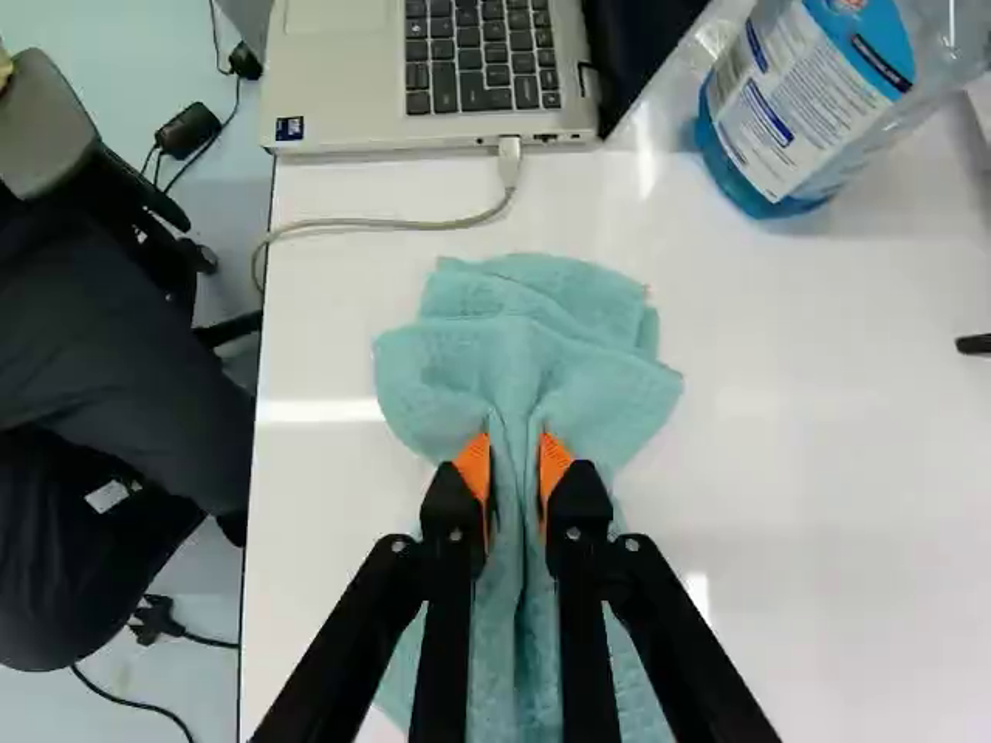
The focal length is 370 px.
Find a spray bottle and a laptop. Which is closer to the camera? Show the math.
Spray bottle: pixel (784, 124), depth ≈ 19.2 cm
Laptop: pixel (349, 95), depth ≈ 24.2 cm
Depths: 19.2 < 24.2
Answer: spray bottle
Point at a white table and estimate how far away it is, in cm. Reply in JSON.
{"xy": [835, 465], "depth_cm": 21.8}
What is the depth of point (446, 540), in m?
0.122
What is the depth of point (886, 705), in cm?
19.2
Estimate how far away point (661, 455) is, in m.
0.216
